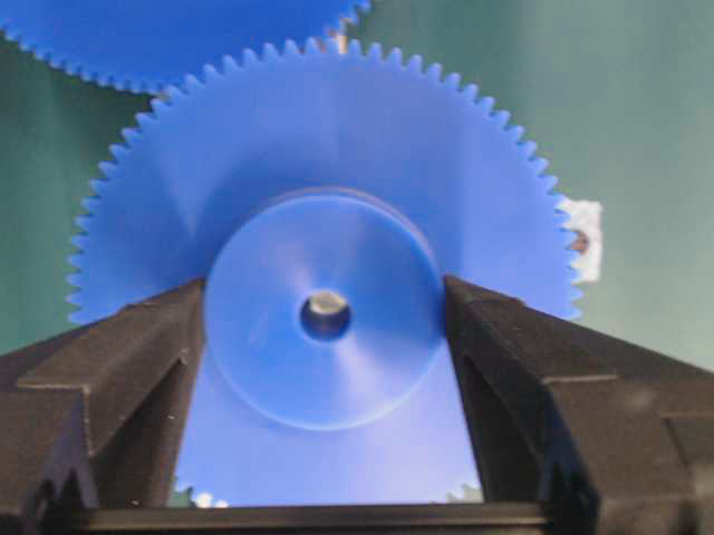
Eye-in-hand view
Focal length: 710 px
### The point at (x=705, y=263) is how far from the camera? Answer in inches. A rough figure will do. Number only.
10

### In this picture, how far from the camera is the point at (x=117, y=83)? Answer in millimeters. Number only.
202

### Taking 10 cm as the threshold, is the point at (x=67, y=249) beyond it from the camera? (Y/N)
Y.

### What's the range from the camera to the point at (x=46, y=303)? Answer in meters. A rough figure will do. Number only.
0.27

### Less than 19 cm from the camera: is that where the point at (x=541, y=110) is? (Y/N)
N.

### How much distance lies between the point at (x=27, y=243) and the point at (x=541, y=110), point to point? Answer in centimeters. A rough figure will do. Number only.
19

